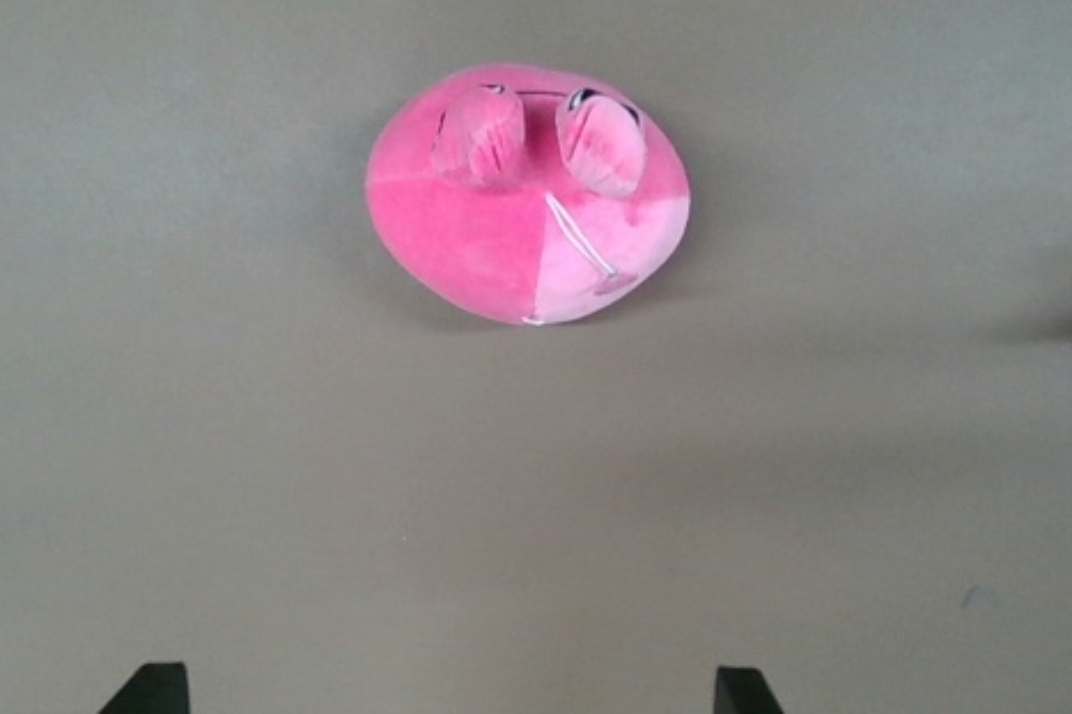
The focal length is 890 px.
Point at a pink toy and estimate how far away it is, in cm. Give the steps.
Pixel: (529, 191)
Edge pixels: (426, 92), (627, 293)
Span in the image = sqrt((627 - 426)**2 + (293 - 92)**2) = 284 px
Physical span ~ 15.9 cm
Distance = focal length * physical span / span in the image = 890 * 15.9 / 284 = 49.8 cm
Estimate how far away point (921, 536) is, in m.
0.638
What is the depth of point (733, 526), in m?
0.638
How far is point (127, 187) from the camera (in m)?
0.601
